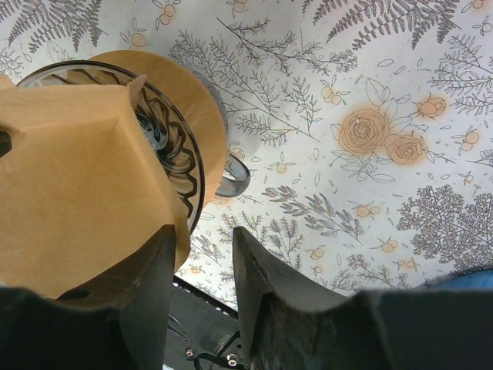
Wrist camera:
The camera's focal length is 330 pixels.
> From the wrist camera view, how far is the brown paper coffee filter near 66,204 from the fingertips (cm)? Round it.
6
